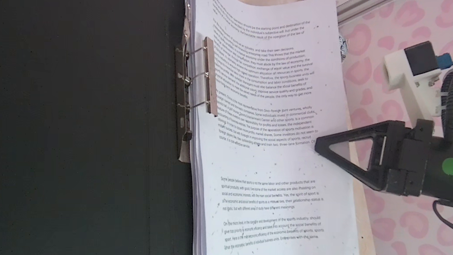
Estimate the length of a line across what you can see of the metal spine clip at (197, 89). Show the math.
Real size ≈ 3.3 cm
Edge pixels: (176, 90), (215, 89)
Size in the image = √((215 − 176)² + (90 − 89)²) = 39 px
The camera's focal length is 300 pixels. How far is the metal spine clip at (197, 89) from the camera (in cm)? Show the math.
Depth = focal length × real size / size in the image = 300 × 3.3 / 39 = 25.4 cm
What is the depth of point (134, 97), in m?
0.219
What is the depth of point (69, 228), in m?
0.168
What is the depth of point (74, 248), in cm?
16.8
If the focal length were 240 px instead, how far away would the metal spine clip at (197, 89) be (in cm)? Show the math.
Depth = focal length × real size / size in the image = 240 × 3.3 / 39 = 20.3 cm
